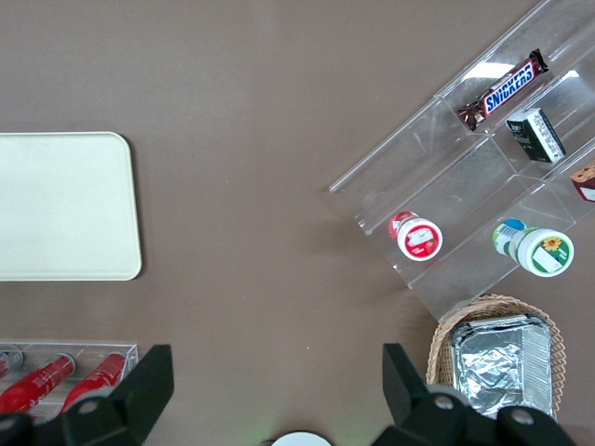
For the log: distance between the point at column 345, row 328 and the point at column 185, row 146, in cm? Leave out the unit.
41.2
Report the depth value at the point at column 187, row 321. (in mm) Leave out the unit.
659
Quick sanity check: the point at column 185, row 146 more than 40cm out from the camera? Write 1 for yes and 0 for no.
1
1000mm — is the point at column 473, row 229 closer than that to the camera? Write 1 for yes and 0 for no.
1
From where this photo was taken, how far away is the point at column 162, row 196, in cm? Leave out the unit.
61.3
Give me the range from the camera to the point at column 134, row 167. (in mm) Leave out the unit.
605
